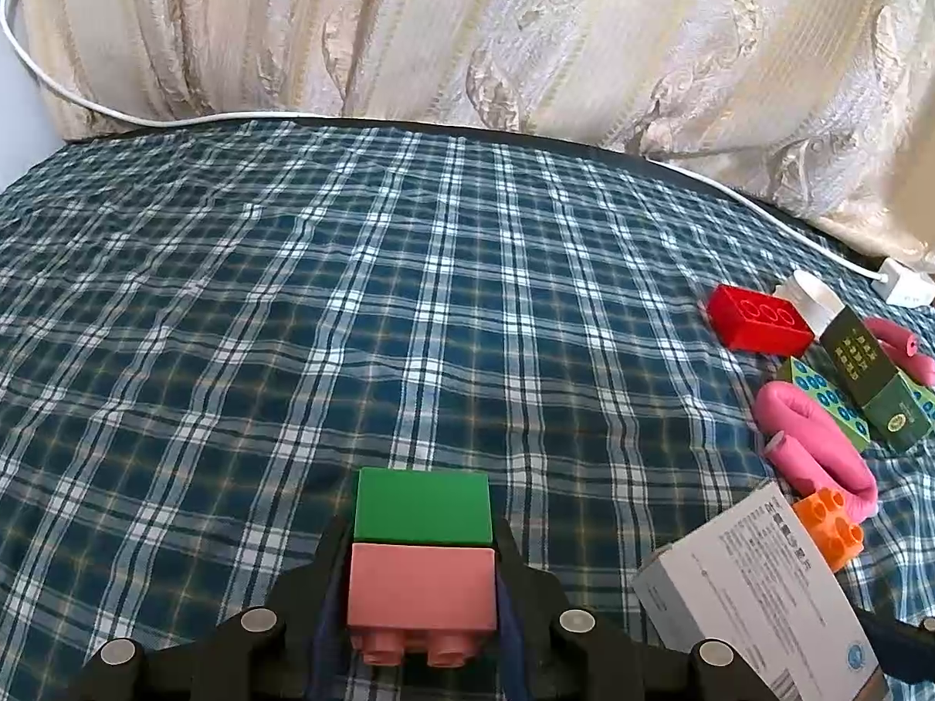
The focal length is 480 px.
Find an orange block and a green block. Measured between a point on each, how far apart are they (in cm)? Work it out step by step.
Orange block: at (818, 511), depth: about 12.4 cm
Green block: at (402, 508), depth: about 10.8 cm
Difference in the image plane: about 15.1 cm
Depth difference = 12.4 - 10.8 = 1.6 cm
Total distance = sqrt(difference in the image plane^2 + depth difference^2) = sqrt(15.1^2 + 1.6^2) = 15.2 cm
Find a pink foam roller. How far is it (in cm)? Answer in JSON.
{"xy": [814, 455], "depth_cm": 15.1}
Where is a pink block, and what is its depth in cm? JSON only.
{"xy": [414, 598], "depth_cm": 9.5}
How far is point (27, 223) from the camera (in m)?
0.249
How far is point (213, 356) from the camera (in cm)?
17.8
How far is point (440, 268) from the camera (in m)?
0.229
